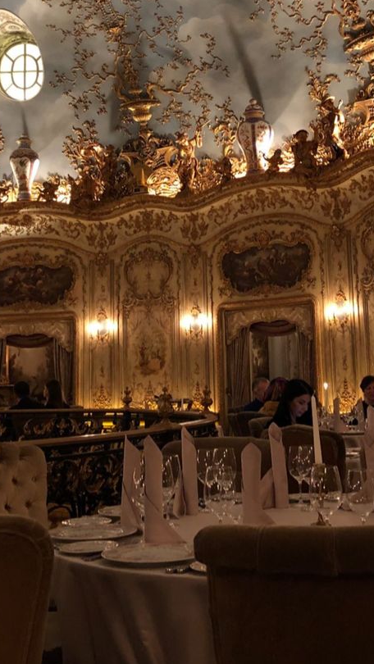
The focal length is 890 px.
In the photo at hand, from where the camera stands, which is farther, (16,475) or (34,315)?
(34,315)

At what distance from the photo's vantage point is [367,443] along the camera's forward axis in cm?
410

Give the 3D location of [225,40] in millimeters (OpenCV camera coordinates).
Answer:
(617, -4738, 14145)

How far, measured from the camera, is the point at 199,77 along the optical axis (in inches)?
581

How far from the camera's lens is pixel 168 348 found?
1543 cm

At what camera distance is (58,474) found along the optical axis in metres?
5.70

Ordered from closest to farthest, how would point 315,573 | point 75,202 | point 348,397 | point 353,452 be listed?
point 315,573 → point 353,452 → point 348,397 → point 75,202

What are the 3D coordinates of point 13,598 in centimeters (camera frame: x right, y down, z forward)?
(-42, 65, 227)

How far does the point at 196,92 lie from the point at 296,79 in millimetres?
1835

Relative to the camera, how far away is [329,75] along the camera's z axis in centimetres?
1365

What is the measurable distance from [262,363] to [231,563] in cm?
1274

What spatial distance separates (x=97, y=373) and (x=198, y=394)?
2086 millimetres

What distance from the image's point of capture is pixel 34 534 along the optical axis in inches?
88.0

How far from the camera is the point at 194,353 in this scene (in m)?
15.2

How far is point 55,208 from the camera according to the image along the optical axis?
52.8 ft

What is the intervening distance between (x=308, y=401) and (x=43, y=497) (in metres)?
3.50

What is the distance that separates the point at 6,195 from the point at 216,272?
4450 millimetres

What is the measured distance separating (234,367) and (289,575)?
12.9m

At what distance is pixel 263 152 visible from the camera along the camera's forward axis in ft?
47.3

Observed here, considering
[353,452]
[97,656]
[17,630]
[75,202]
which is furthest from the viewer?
[75,202]

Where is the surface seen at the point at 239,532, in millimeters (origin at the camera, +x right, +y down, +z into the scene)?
(113, 429, 1961)

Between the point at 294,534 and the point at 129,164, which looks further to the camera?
the point at 129,164

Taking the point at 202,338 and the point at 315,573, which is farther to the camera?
the point at 202,338
